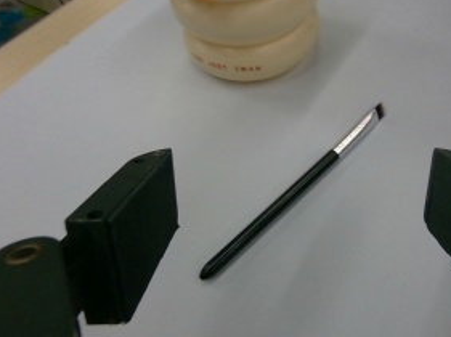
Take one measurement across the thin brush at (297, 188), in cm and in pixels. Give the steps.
Real size: about 15.2 cm
Edges: (201, 278), (382, 110)
Apparent size = sqrt((382 - 201)^2 + (278 - 110)^2) = 247 px
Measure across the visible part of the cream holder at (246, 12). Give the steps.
Real size: about 9.8 cm
Edges: (177, 16), (318, 16)
Apparent size = 318 - 177 = 141 px
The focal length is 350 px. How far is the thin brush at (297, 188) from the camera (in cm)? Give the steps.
Distance from the camera = focal length * real size / apparent size = 350 * 15.2 / 247 = 21.5 cm
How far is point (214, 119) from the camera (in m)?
0.243
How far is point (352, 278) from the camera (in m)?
0.175
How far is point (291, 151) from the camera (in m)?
0.221
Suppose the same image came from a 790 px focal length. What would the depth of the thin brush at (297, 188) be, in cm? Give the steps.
Distance from the camera = focal length * real size / apparent size = 790 * 15.2 / 247 = 48.6 cm
